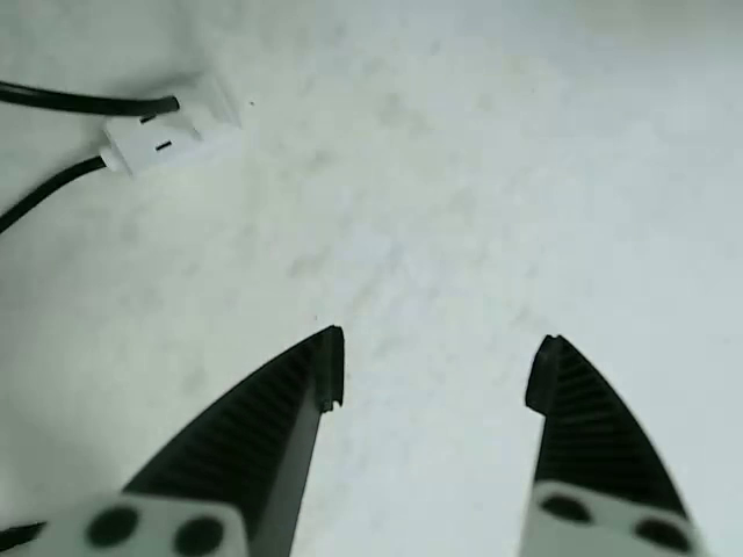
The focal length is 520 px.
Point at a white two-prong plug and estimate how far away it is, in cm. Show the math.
Location: (148, 142)
Endpoints: (109, 145), (232, 107)
Apparent size = sqrt((232 - 109)**2 + (145 - 107)**2) = 129 px
Real size ~ 5.5 cm
Depth = focal length * real size / apparent size = 520 * 5.5 / 129 = 22.2 cm
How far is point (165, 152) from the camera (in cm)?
23.1
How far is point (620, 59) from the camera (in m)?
0.25
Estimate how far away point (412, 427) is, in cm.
27.5
